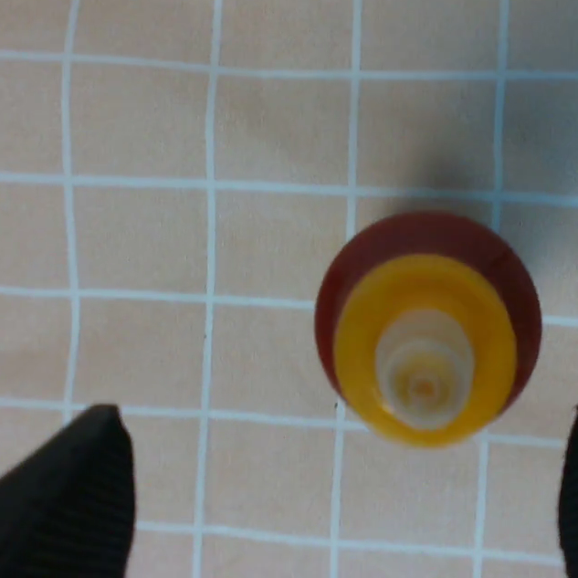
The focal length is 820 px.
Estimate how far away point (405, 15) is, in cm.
27.8
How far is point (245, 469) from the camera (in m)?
0.283
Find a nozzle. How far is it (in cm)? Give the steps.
Pixel: (425, 350)
Edges: (422, 311), (427, 430)
Apparent size = sqrt((427 - 422)**2 + (430 - 311)**2) = 119 px
Physical size ~ 1.9 cm
Distance = focal length * physical size / apparent size = 820 * 1.9 / 119 = 13.1 cm
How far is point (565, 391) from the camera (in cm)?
27.0
